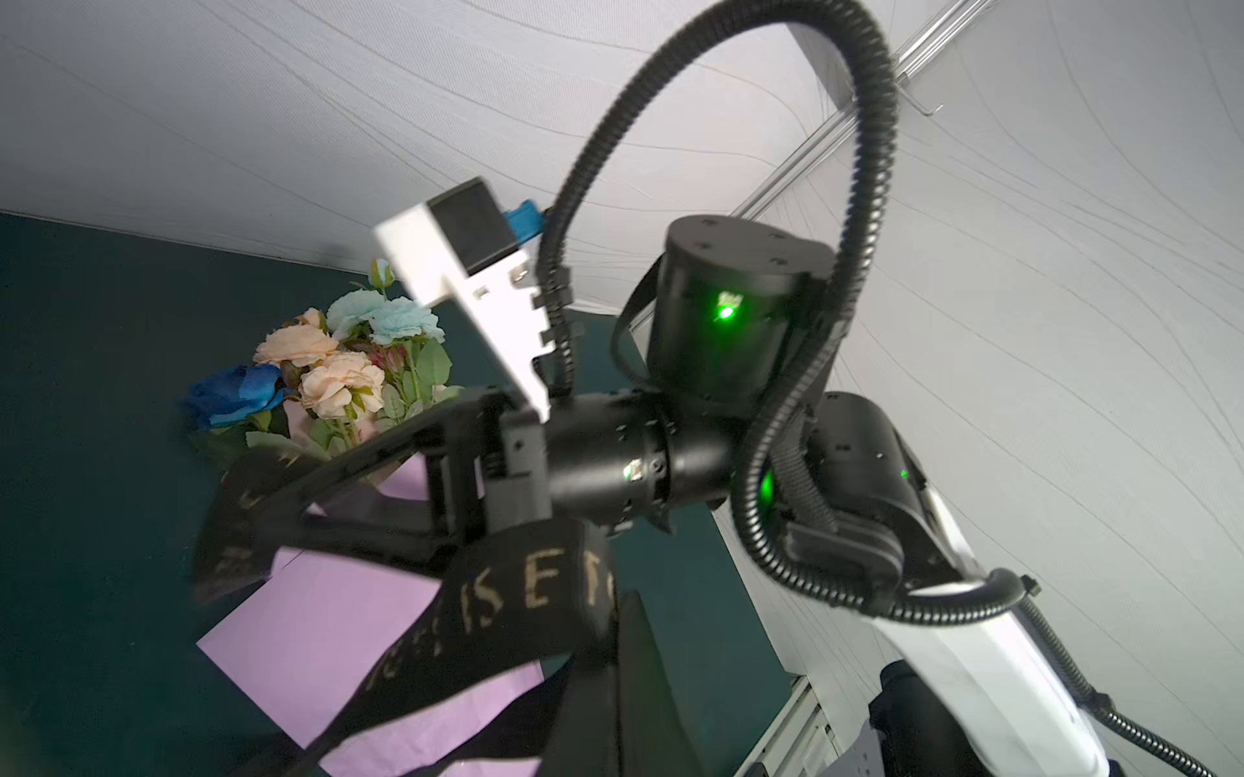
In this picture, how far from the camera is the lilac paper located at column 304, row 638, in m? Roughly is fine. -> Around 0.36 metres.
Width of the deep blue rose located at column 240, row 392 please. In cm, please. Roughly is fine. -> Looks like 4 centimetres.
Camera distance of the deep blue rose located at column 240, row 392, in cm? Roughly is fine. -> It's 38 centimetres away.
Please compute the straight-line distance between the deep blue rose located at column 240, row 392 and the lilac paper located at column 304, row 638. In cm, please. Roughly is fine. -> Around 20 centimetres.
